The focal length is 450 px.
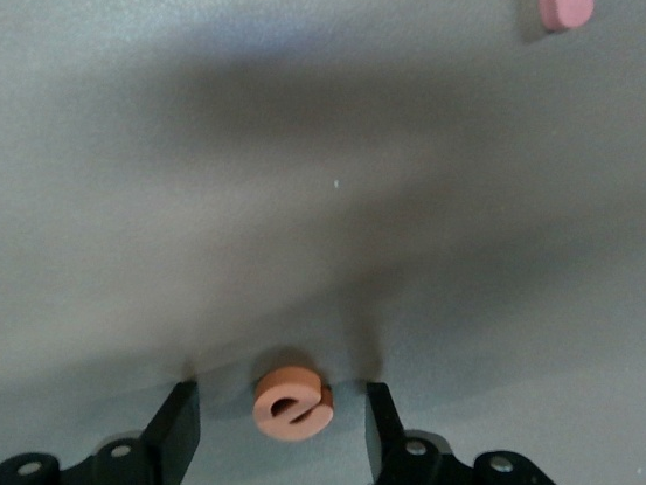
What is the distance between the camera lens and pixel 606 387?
16.2 cm

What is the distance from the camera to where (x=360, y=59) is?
0.111 metres

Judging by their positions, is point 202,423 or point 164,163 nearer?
point 164,163

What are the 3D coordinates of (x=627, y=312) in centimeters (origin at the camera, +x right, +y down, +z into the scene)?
(9.9, 2.3, 14.9)

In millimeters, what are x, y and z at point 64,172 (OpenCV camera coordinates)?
(-69, -19, 118)

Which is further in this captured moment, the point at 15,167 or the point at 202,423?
the point at 202,423

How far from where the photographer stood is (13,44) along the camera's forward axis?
0.104 metres

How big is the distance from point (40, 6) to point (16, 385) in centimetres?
11.6

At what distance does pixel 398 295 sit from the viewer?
140 mm

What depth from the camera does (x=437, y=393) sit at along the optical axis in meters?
0.158

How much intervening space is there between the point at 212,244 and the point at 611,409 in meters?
0.153

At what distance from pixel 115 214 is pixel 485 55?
0.349 feet

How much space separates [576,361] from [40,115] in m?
0.179

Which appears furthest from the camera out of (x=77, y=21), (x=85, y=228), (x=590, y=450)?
(x=590, y=450)

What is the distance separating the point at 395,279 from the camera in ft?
0.454

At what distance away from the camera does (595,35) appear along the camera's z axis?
0.371 ft

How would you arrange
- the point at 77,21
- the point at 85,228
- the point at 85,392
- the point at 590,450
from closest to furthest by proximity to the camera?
the point at 77,21, the point at 85,228, the point at 85,392, the point at 590,450

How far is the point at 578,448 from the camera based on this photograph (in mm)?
173

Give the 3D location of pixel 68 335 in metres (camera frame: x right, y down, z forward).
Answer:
(-0.079, 0.029, 0.138)

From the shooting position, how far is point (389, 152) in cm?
12.2

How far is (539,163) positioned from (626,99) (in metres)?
0.026

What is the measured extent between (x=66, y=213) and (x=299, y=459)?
0.116 metres
